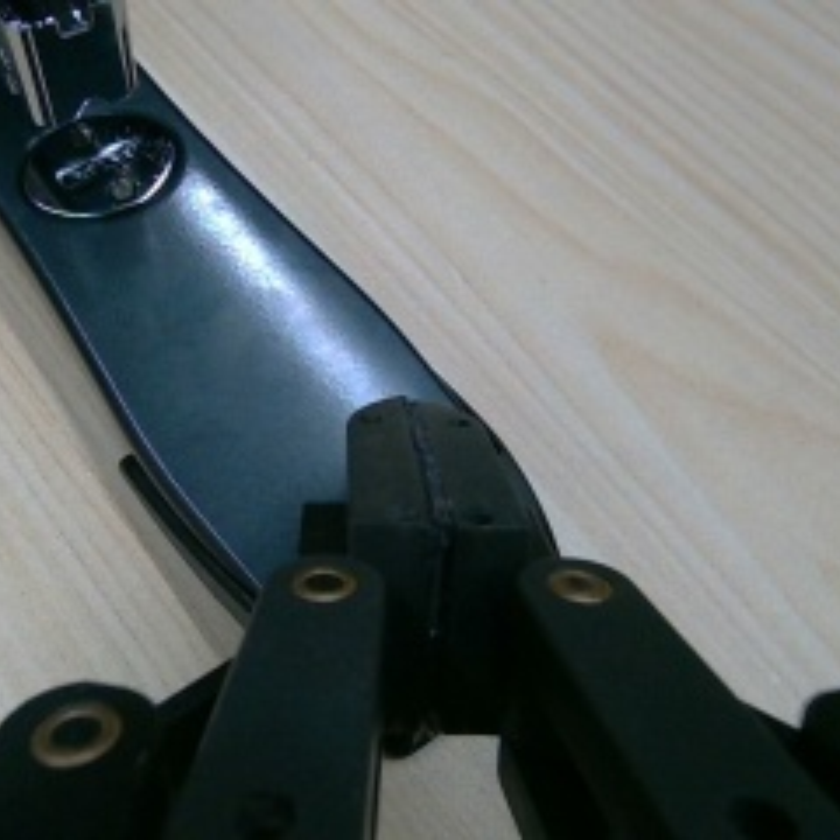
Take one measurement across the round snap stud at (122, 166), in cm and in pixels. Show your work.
Actual span ≈ 2.6 cm
Edges: (26, 166), (176, 166)
Span in the image = 176 − 26 = 150 px
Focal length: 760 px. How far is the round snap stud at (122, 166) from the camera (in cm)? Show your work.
Distance = focal length × actual span / span in the image = 760 × 2.6 / 150 = 13.2 cm
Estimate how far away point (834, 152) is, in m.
0.181
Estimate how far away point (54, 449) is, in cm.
12.7
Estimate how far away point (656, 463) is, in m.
0.139
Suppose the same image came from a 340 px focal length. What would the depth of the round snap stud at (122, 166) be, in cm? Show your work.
Distance = focal length × actual span / span in the image = 340 × 2.6 / 150 = 5.9 cm
